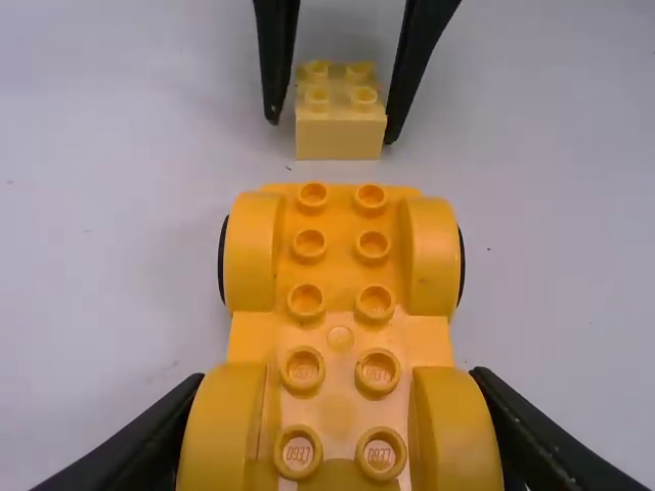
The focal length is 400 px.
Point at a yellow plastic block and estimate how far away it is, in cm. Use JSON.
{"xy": [340, 109], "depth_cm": 13.8}
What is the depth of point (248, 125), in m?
0.157
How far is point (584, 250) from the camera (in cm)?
13.7
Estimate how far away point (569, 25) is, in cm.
22.5
